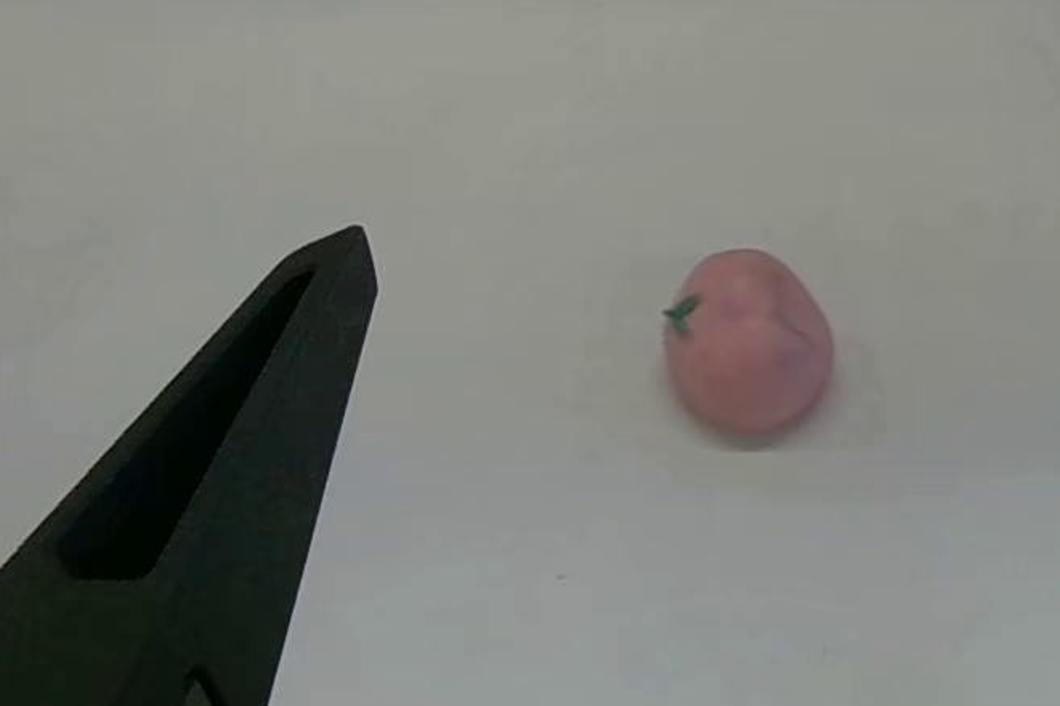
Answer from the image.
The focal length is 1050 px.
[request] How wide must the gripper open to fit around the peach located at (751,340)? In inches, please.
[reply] The physical width of the peach located at (751,340) comes out to 3.0 in.
